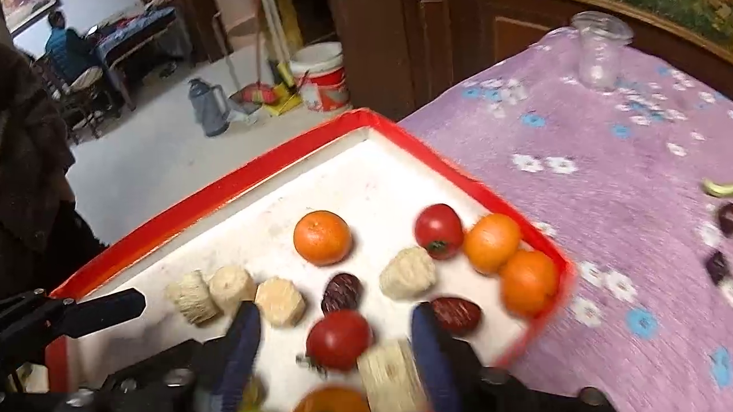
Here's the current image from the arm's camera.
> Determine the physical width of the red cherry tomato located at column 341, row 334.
Best guess: 1.0 inches.
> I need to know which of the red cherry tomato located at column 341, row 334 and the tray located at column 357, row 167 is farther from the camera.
I think the tray.
